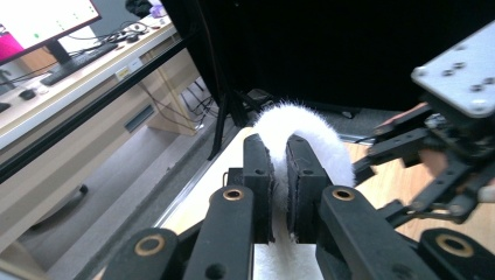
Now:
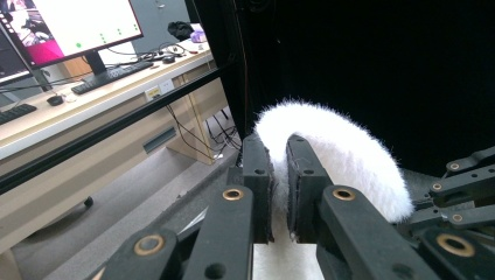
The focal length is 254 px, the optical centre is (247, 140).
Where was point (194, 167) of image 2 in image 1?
[178, 140]
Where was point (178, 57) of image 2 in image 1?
[141, 35]
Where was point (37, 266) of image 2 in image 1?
[50, 251]
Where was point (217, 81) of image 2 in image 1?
[184, 52]
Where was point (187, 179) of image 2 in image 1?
[173, 152]
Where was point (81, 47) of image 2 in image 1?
[39, 37]
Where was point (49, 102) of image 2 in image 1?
[22, 96]
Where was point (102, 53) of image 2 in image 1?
[62, 41]
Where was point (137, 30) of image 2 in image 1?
[94, 13]
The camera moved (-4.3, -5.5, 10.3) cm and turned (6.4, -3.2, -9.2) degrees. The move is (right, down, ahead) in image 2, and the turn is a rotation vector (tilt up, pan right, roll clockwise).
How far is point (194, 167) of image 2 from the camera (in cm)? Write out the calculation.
Same point in image 1: (178, 140)
Lens distortion: small
Without the rotation = (178, 140) rotated by (-6.4, 3.2, 9.2) degrees = (191, 158)
Shift in y = 158 - 167 = -9 px, too small to triangulate
Estimated depth ≈ 181.0 cm
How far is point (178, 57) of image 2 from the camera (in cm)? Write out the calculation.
Same point in image 1: (141, 35)
Lens distortion: small
Without the rotation = (141, 35) rotated by (-6.4, 3.2, 9.2) degrees = (176, 55)
Shift in x = 176 - 178 = -2 px, too small to triangulate
Estimated depth ≈ 157.8 cm
